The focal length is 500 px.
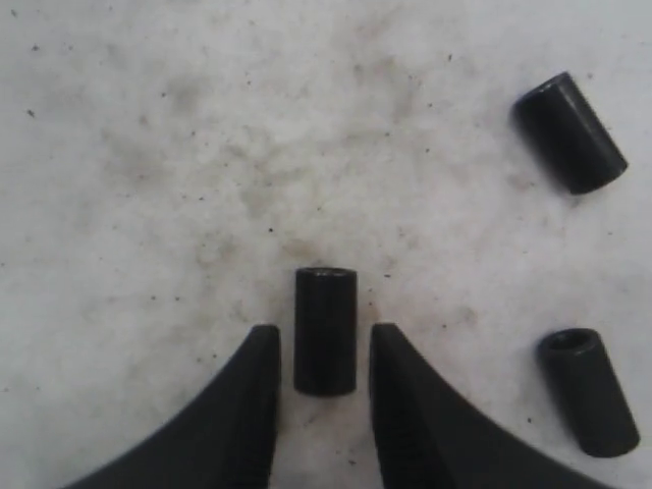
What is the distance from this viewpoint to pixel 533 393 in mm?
157

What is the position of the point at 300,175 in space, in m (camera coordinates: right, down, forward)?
(-0.008, -0.014, 0.149)

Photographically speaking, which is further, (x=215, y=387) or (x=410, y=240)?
(x=410, y=240)

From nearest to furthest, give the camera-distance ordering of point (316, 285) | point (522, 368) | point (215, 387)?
point (215, 387) → point (316, 285) → point (522, 368)

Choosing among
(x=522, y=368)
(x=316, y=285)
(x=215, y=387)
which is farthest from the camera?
(x=522, y=368)

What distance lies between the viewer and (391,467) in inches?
3.82

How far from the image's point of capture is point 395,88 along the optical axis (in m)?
0.15

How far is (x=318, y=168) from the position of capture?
150 mm

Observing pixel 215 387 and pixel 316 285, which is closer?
pixel 215 387

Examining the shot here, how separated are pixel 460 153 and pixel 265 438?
102mm

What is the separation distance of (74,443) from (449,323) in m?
0.11

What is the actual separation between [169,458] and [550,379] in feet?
0.42

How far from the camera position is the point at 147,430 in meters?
0.14

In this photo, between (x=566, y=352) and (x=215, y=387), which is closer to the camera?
(x=215, y=387)

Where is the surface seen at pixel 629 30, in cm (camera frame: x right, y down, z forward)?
(9.8, -6.2, 16.3)

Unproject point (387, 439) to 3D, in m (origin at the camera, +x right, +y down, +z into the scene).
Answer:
(0.012, 0.043, 0.099)

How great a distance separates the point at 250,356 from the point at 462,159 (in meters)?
0.09

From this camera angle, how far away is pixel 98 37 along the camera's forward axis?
0.468 feet

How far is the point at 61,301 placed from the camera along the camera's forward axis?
141 millimetres

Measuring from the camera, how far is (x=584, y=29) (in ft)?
0.53

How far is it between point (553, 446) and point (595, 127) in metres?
0.10

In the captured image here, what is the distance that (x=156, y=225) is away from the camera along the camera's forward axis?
144 millimetres

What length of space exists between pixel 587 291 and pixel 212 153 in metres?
0.12
